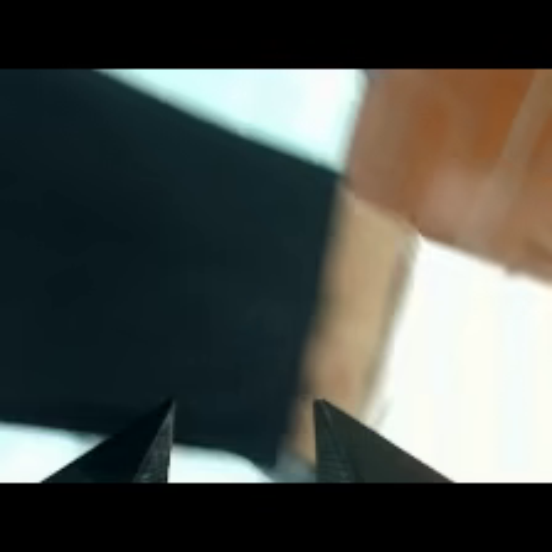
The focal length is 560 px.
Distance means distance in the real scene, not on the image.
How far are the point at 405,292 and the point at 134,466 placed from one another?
1.125ft

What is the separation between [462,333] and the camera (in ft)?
1.534

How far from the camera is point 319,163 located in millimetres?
402

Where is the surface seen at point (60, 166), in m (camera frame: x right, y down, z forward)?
(-0.108, -0.085, 0.341)

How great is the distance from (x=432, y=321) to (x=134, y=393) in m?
0.243

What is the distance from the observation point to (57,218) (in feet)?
1.133

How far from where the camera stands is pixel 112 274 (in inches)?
14.25

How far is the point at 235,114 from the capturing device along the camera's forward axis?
0.376 meters

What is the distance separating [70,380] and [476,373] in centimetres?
33.1

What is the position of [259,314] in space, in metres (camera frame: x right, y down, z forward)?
(0.015, 0.005, 0.405)

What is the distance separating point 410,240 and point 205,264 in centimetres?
16.5

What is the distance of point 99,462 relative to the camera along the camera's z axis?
0.141 metres

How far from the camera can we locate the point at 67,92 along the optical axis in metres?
0.337

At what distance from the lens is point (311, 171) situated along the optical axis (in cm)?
40.0

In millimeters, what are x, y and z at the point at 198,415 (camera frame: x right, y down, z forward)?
(-29, 77, 405)

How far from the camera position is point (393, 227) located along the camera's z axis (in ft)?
1.409

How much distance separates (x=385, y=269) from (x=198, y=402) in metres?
0.174

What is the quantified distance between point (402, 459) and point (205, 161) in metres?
0.273
